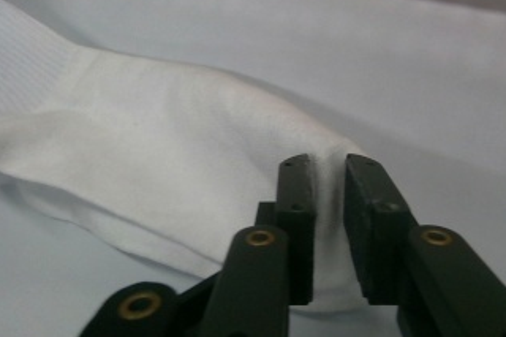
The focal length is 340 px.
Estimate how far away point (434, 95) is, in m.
0.14
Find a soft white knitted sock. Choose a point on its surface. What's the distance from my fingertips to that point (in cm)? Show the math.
Where the fingertips would meet: at (326, 192), depth ≈ 11.2 cm
Soft white knitted sock: at (138, 144), depth ≈ 15.7 cm
Forward = object depth - fingertip depth = 15.7 - 11.2 = 4.5 cm
Right of the fingertips ≈ -8.2 cm
Down from the fingertips ≈ -1.8 cm
Distance = √(forward² + right² + down²) = √(4.5² + (-8.2)² + (-1.8)²) = 9.5 cm
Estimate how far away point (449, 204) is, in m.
0.13
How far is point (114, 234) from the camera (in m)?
0.15
